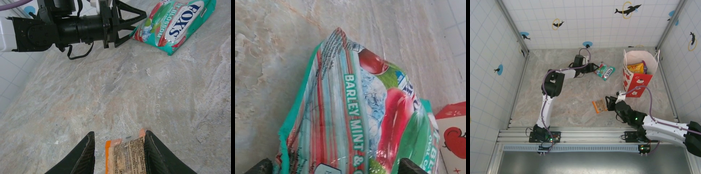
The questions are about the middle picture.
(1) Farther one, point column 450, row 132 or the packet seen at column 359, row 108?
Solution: That would be point column 450, row 132.
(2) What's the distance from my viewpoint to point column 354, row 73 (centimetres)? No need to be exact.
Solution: Somewhere near 11 cm.
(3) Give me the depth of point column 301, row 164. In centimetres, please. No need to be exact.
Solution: It's 9 cm away.
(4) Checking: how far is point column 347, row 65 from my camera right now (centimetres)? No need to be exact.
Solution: Roughly 11 cm.
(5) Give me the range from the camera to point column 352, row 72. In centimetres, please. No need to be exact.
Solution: Approximately 11 cm.
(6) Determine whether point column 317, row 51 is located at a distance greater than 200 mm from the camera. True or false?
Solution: false
